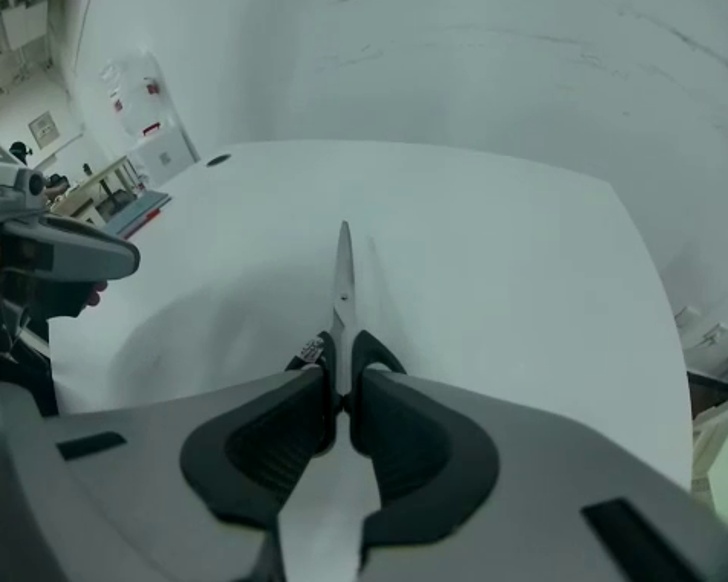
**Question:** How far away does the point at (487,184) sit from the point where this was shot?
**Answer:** 26 centimetres

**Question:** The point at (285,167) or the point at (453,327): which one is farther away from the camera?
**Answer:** The point at (285,167)

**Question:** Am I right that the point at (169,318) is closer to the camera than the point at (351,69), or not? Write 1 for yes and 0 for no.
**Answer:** 1

